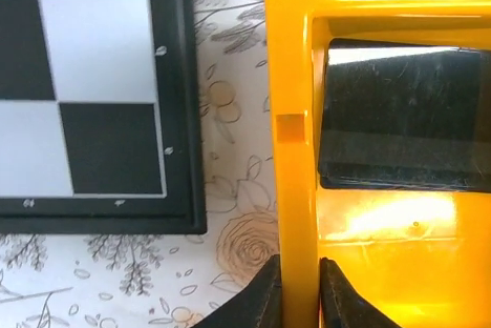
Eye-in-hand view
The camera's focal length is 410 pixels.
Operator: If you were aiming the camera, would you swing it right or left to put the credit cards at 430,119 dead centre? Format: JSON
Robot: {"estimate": "right"}
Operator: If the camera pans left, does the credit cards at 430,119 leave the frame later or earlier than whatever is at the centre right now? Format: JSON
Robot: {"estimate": "earlier"}
